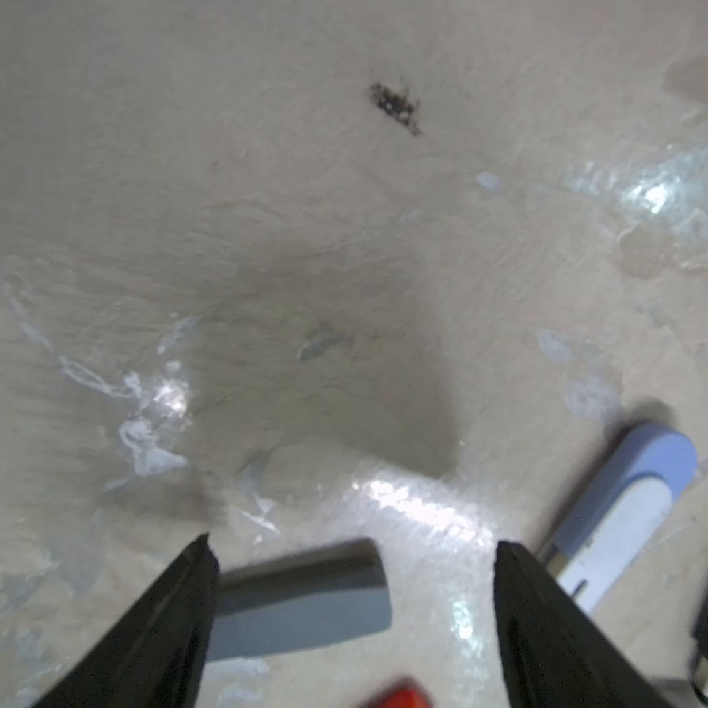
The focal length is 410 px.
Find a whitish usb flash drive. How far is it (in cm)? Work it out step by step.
Position in the image: (621, 510)
Edges: (587, 489), (650, 535)
Span in pixels = sqrt((650 - 587)^2 + (535 - 489)^2) = 78 px
Physical span: about 2.0 cm
Distance from the camera = focal length * physical span / span in pixels = 410 * 2.0 / 78 = 10.5 cm
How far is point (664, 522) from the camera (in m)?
0.123
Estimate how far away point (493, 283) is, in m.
0.099
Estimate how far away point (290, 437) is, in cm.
10.1
